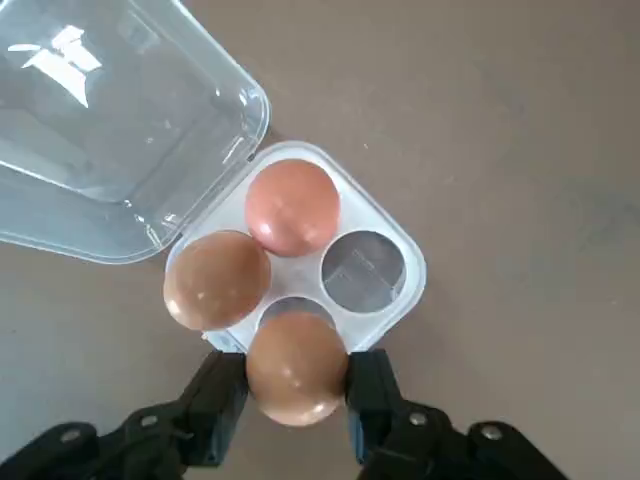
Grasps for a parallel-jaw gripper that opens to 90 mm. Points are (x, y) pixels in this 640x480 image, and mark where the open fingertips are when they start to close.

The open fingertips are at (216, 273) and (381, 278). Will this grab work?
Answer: No

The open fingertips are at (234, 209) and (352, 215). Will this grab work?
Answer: Yes

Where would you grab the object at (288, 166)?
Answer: [[239, 156], [349, 254]]

